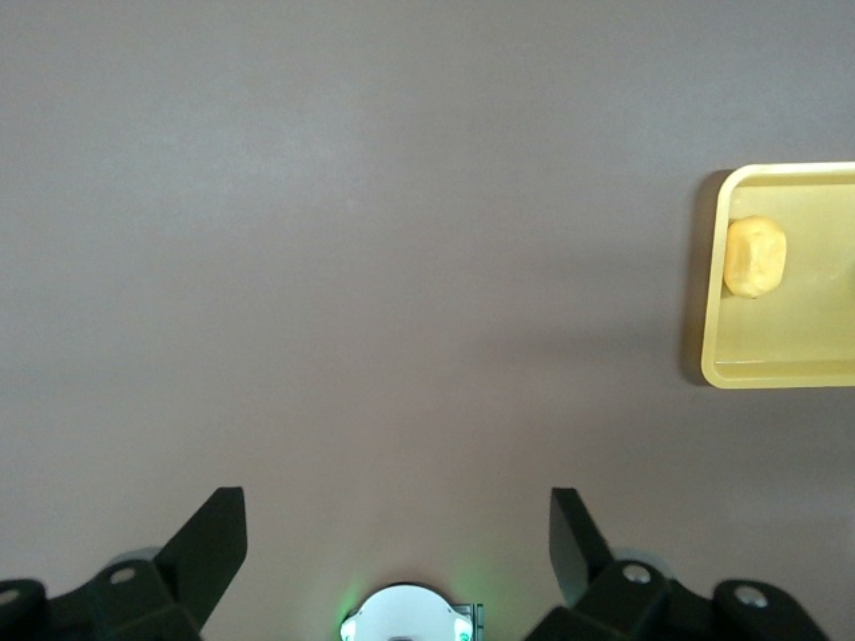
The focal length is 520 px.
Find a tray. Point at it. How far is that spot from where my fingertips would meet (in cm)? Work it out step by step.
Where the fingertips would meet: at (399, 521), depth: about 16.4 cm
Tray: at (788, 337), depth: about 63.3 cm
Ahead = object depth - fingertip depth = 63.3 - 16.4 = 46.9 cm
Right of the fingertips: about 45.1 cm
Down from the fingertips: about -4.9 cm
Distance = sqrt(ahead^2 + right^2 + down^2) = sqrt(46.9^2 + 45.1^2 + (-4.9)^2) = 65.3 cm
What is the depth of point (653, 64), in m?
0.56
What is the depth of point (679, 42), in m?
0.56
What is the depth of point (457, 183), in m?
0.60
